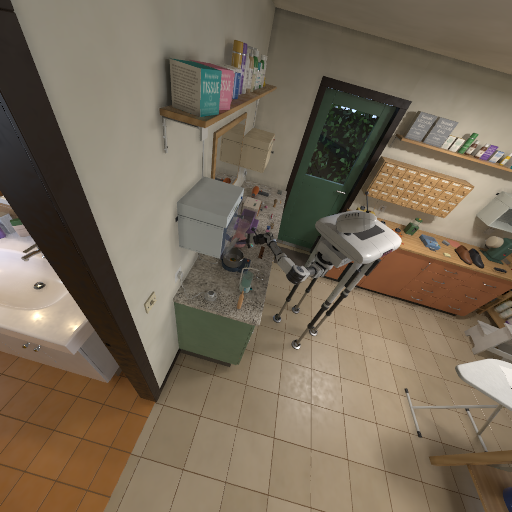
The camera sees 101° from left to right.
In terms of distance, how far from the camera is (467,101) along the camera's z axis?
192.5 cm

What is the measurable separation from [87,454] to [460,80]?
13.433ft

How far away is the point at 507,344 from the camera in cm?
253.5

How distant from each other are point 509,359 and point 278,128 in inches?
149.69

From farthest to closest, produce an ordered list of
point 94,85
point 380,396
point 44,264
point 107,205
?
point 380,396 → point 44,264 → point 107,205 → point 94,85

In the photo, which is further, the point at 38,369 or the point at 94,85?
the point at 38,369

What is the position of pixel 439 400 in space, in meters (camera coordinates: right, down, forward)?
(1.846, 1.454, 2.117)

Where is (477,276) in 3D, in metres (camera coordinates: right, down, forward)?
(2.583, 0.239, 2.454)

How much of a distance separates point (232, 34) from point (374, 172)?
196.0 cm

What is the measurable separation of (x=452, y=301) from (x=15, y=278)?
4378mm

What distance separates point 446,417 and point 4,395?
369.6 cm

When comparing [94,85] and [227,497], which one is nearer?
[94,85]

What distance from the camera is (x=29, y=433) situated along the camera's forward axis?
4.586ft

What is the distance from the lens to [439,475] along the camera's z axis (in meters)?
1.687

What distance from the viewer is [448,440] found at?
1878 mm

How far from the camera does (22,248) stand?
4.507 ft

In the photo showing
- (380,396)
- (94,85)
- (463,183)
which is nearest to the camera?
(94,85)

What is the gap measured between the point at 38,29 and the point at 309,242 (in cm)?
328.2

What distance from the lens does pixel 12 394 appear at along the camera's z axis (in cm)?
151.4

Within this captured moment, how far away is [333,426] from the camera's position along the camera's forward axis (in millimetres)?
1776

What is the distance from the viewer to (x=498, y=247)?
2.540 metres

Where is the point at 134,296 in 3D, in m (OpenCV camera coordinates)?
(-0.507, 0.169, 0.878)

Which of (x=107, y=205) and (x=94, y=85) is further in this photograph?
(x=107, y=205)
